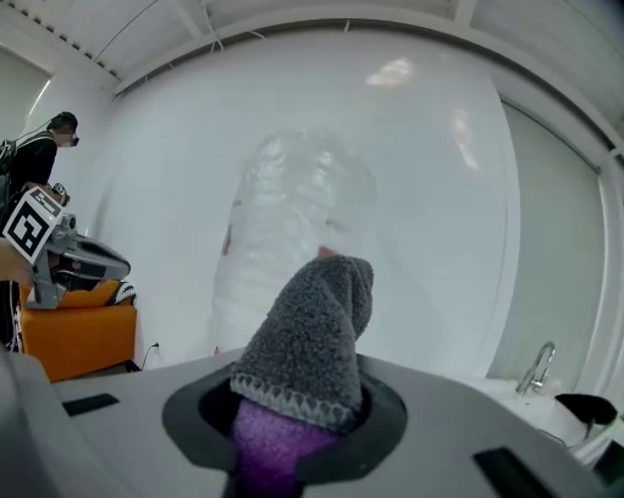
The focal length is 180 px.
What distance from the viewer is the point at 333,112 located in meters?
0.743

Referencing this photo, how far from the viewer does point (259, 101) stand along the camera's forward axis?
0.819 metres

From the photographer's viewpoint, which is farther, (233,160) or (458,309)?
(233,160)

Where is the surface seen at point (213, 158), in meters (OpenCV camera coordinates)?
(-0.496, -0.470, 0.815)

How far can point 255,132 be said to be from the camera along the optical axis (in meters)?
0.792

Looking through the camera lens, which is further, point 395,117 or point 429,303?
point 395,117

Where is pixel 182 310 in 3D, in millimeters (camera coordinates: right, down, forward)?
(-621, 298, 744)

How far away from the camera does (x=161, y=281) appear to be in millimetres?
786

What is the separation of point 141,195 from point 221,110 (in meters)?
0.747

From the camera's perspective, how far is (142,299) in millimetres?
804

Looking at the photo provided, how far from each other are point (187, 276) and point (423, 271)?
998 millimetres

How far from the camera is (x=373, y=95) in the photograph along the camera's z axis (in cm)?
72.7

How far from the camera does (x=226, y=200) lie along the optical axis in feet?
2.518

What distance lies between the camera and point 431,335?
0.577m

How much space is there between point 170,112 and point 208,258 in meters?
1.213

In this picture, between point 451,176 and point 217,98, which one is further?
point 217,98

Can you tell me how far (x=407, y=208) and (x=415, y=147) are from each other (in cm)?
28.1
